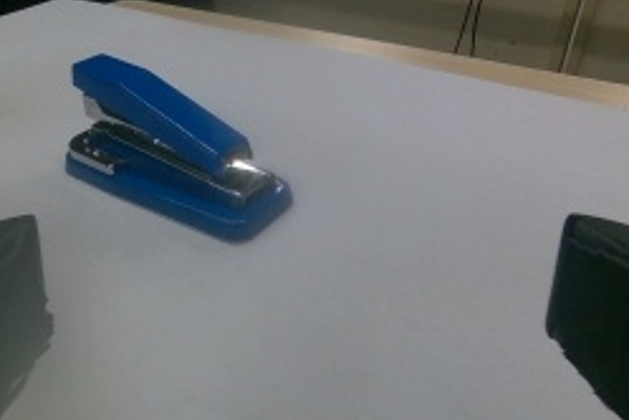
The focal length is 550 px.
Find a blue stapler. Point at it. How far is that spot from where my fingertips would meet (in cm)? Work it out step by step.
Where the fingertips would meet: pixel (290, 231), depth ≈ 11.2 cm
Blue stapler: pixel (160, 155), depth ≈ 28.4 cm
Forward = object depth - fingertip depth = 28.4 - 11.2 = 17.2 cm
Right of the fingertips ≈ -5.3 cm
Down from the fingertips ≈ -2.9 cm
Distance = √(forward² + right² + down²) = √(17.2² + (-5.3)² + (-2.9)²) = 18.2 cm
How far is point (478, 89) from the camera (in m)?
0.391
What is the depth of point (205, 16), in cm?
64.8
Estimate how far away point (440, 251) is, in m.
0.247
